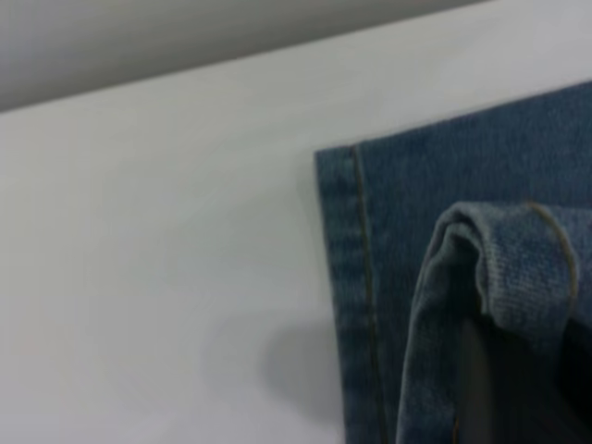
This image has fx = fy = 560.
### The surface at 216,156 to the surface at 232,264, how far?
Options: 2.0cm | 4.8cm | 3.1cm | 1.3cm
4.8cm

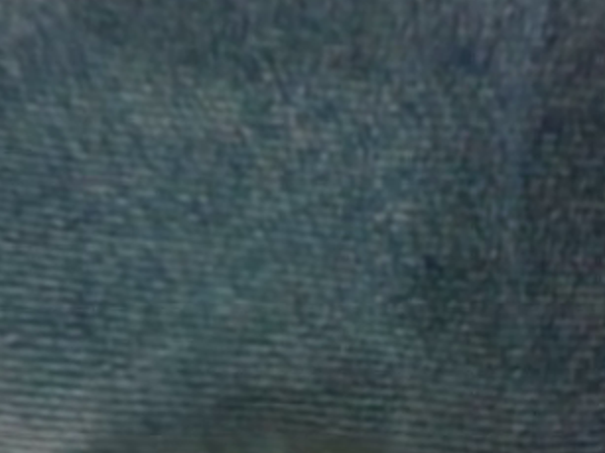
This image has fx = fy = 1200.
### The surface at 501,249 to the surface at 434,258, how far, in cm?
0.7cm

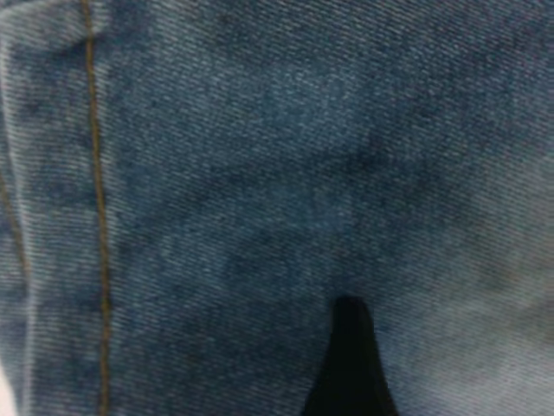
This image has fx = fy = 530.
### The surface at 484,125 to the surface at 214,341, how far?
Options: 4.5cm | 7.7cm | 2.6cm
7.7cm

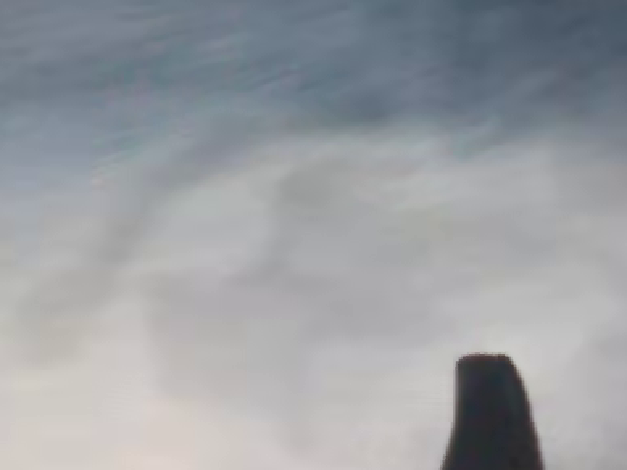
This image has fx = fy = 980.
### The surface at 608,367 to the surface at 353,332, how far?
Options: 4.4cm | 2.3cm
4.4cm

